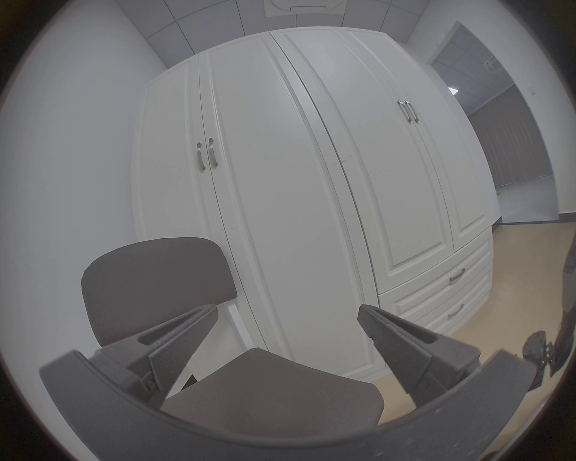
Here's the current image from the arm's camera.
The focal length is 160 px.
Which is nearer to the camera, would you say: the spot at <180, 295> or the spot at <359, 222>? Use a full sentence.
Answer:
From the camera's viewpoint, the closer of the spot at <180, 295> and the spot at <359, 222> is the spot at <180, 295>.
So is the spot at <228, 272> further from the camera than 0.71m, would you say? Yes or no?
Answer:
no
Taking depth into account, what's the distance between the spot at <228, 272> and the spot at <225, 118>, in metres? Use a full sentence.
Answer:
The 3D distance between the spot at <228, 272> and the spot at <225, 118> comes to 0.519m.
